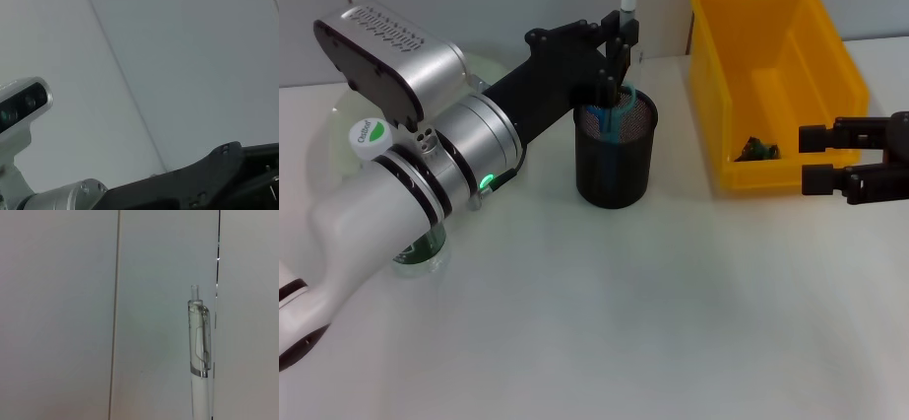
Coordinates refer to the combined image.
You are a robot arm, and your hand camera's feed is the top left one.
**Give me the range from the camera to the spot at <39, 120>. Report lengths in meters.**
0.960 meters

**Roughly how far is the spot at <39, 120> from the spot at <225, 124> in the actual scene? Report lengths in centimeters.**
29.7 centimeters

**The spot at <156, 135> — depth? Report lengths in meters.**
1.030 meters

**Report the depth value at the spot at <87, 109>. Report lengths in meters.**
0.999 meters

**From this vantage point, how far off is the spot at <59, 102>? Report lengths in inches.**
38.4 inches

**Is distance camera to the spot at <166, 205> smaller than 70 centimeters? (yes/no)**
yes

